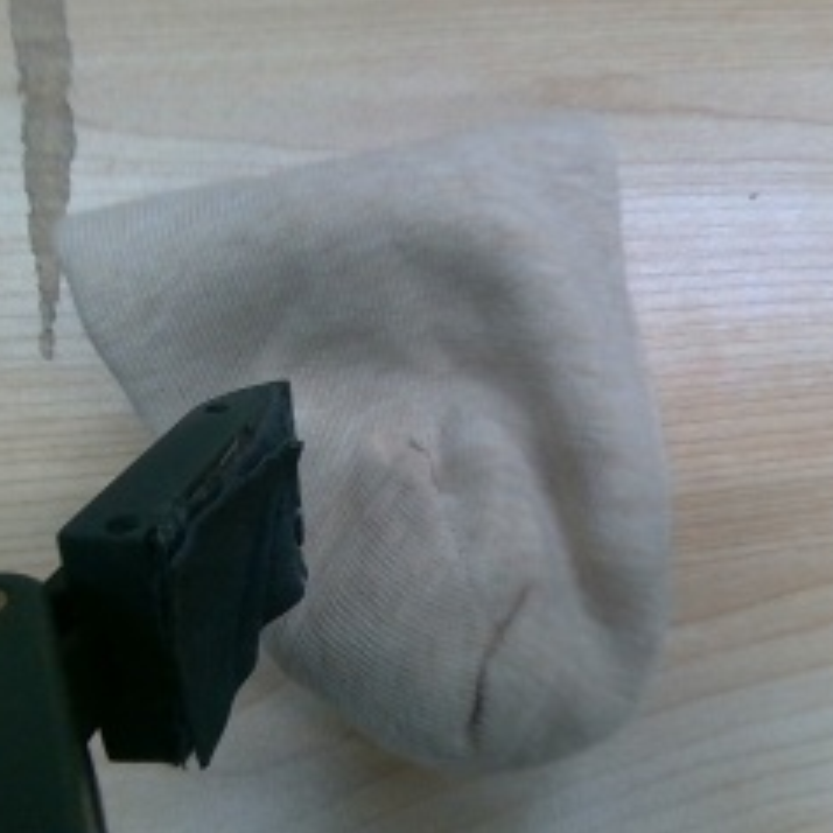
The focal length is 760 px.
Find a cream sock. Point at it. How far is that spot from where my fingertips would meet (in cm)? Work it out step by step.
Where the fingertips would meet: at (575, 430), depth: about 11.2 cm
Cream sock: at (449, 470), depth: about 13.6 cm
Forward = object depth - fingertip depth = 13.6 - 11.2 = 2.4 cm
Right of the fingertips: about -2.0 cm
Down from the fingertips: about 0.8 cm
Total distance = sqrt(forward^2 + right^2 + down^2) = sqrt(2.4^2 + (-2.0)^2 + 0.8^2) = 3.2 cm
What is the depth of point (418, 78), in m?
0.140
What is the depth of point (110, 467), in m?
0.130
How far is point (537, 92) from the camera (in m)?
0.144
